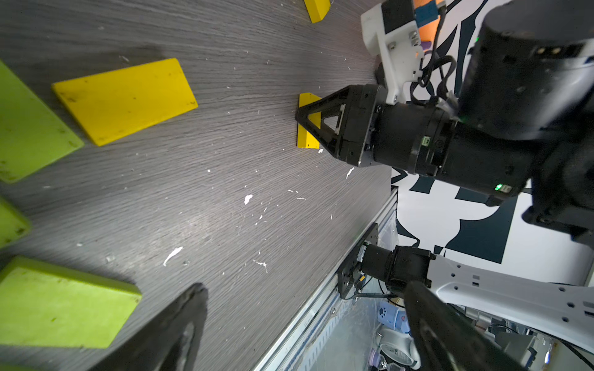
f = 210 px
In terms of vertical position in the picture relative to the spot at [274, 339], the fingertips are further up.
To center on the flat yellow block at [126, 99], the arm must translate left.
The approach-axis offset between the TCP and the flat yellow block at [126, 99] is 0.06 meters.
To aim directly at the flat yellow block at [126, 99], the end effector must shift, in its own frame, up.
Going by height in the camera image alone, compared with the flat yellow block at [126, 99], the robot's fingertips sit lower.
